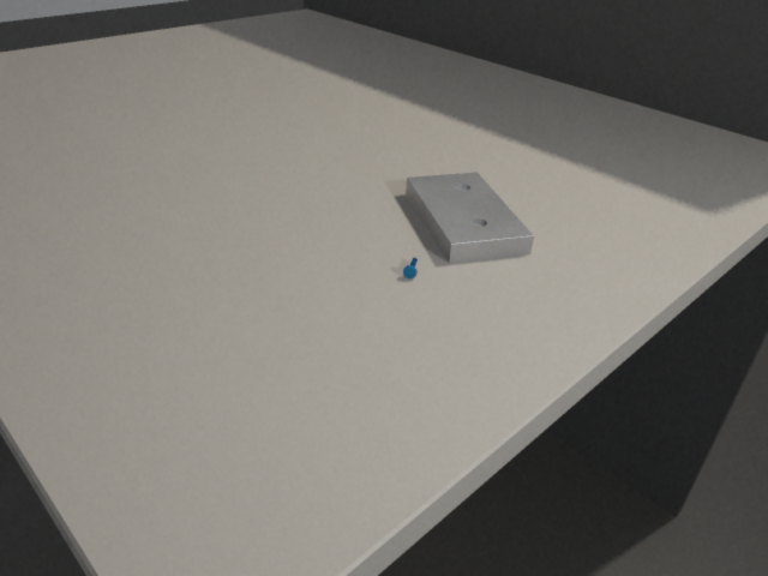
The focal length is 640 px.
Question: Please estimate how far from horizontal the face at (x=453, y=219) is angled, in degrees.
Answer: 0

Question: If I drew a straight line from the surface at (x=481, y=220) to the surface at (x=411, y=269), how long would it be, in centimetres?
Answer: 10.3

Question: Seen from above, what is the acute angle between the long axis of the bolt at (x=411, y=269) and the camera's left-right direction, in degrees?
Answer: 76

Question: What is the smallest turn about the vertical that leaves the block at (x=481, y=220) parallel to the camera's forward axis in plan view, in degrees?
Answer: 16

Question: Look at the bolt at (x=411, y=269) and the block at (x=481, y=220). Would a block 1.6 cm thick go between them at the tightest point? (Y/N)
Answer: Y

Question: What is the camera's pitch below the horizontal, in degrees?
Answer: 35

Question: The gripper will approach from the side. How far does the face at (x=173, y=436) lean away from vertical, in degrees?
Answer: 90

